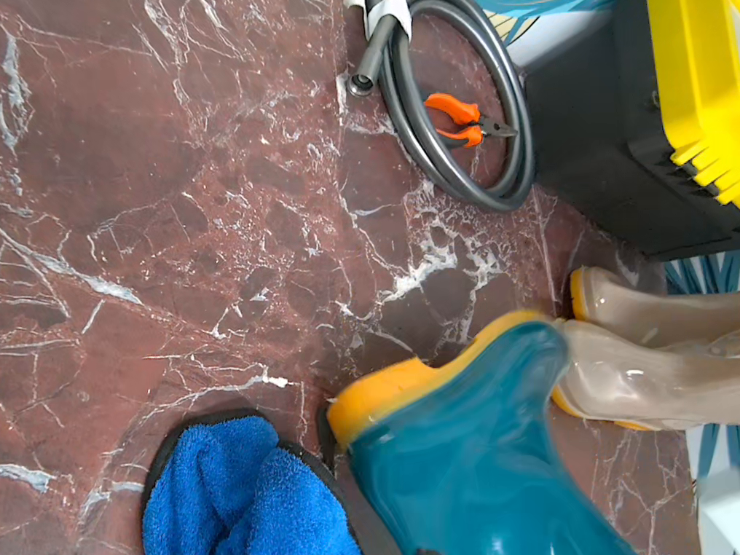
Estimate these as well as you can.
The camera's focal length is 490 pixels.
Q1. Judge whether pixel column 719, row 451 lies more than 200 centimetres away from the camera. (Y/N)
A1. N

Q2. So how far away from us is pixel column 575, row 44 in this picture (cm)? Just the number.
A2. 65.1

Q3. Is it the case that pixel column 266, row 242 is closer to the camera than pixel column 622, row 191? (Y/N)
A3. Y

Q4. Pixel column 498, row 285 or pixel column 175, row 313: which one is nearer the camera?
A4. pixel column 175, row 313

Q5. Estimate the distance from the camera to pixel column 264, row 428. (in cm) Just the number.
A5. 29.8

Q6. Checking: how far is pixel column 498, row 285 from pixel column 575, row 44 (cm)? Just the number.
A6. 29.2

Q7. Using depth, how far is pixel column 622, row 191 from pixel column 175, row 313 (cm)? Just the number.
A7. 54.2

